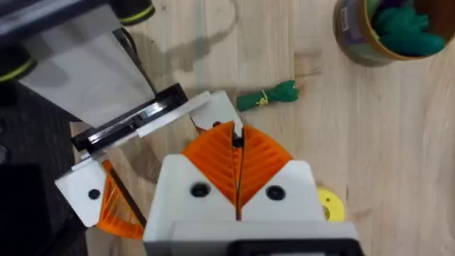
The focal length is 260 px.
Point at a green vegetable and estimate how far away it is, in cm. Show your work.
Pixel: (269, 96)
Endpoints: (236, 101), (298, 89)
Size in the image = √((298 − 236)² + (101 − 89)²) = 63 px
True size ≈ 9.8 cm
Depth = focal length × true size ÷ size in the image = 260 × 9.8 ÷ 63 = 40.4 cm
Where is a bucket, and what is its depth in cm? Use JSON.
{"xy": [384, 32], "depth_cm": 38.0}
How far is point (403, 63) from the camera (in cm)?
44.3
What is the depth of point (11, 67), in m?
0.121
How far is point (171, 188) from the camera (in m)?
0.131
